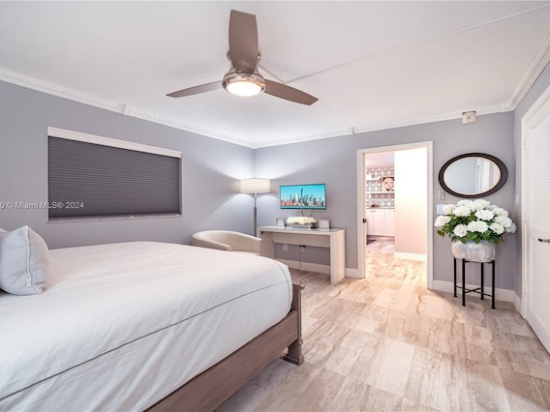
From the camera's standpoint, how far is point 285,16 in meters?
1.72

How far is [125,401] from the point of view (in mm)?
1034

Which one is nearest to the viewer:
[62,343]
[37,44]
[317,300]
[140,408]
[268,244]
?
[62,343]

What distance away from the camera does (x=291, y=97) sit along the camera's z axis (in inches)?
85.9

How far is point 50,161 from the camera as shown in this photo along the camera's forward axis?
2.67 m

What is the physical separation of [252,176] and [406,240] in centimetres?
342

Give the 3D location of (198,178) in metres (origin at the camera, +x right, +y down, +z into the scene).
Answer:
(-1.17, -0.42, 4.11)

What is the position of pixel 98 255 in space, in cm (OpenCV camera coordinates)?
(-139, 39, 212)

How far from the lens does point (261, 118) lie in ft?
12.1

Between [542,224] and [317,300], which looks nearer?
[542,224]

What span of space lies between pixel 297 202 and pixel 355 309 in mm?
2123

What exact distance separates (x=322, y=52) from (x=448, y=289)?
3.37 m

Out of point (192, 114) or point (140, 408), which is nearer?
point (140, 408)

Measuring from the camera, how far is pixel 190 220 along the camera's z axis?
3985 mm

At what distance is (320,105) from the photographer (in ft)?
10.7

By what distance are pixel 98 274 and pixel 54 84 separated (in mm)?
2230

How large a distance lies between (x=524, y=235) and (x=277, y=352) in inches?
110

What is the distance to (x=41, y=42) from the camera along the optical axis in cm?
197

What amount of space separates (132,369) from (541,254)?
3.15 meters

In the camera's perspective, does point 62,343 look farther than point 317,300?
No

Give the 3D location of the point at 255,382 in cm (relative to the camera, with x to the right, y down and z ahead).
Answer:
(-14, 118, 182)

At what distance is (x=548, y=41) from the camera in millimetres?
1971

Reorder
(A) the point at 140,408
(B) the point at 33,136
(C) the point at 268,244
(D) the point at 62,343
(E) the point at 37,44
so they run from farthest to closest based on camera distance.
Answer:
(C) the point at 268,244
(B) the point at 33,136
(E) the point at 37,44
(A) the point at 140,408
(D) the point at 62,343
